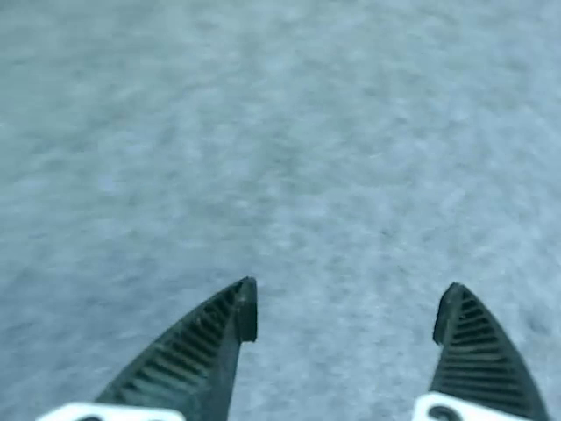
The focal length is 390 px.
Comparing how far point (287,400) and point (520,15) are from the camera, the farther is point (520,15).
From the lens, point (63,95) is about 17.7 centimeters away.
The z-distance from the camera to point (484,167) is 20.1 centimeters.
